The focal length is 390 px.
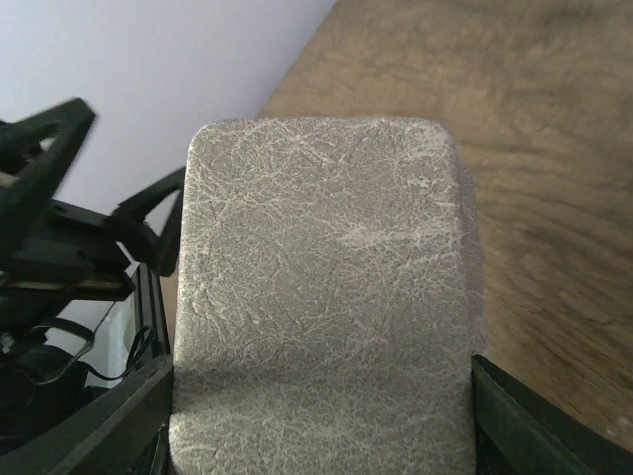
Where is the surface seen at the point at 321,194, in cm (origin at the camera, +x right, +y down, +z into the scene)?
(0.1, -1.0, 8.9)

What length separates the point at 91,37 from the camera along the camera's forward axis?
1.517 ft

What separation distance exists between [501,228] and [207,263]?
17.2 centimetres

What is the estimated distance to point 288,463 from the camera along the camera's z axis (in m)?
0.08

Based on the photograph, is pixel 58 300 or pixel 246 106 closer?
pixel 58 300

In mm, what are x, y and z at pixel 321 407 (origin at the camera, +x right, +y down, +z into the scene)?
(1, 35, 79)

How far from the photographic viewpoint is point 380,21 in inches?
15.48

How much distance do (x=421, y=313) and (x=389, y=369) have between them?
0.043 ft

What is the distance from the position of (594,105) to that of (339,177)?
18.4cm

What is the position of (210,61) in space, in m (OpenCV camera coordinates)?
(-0.144, -0.239, 0.526)

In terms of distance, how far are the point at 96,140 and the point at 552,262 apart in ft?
1.78

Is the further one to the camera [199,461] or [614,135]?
[614,135]

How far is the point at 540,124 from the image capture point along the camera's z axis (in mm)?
217

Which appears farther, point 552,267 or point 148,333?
point 148,333

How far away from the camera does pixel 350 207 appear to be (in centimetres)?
8.7

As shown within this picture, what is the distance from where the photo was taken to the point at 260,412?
8.0 cm

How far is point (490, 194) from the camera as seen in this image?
0.725 ft

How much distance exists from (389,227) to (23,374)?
34.0 centimetres

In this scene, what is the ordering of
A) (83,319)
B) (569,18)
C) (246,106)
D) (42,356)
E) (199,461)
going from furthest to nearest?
(83,319)
(246,106)
(42,356)
(569,18)
(199,461)

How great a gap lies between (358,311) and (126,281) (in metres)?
0.24

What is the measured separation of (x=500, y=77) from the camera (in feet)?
0.82

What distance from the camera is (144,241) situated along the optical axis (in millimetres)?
280

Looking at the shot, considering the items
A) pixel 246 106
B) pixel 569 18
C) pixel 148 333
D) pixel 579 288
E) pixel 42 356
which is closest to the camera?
pixel 579 288
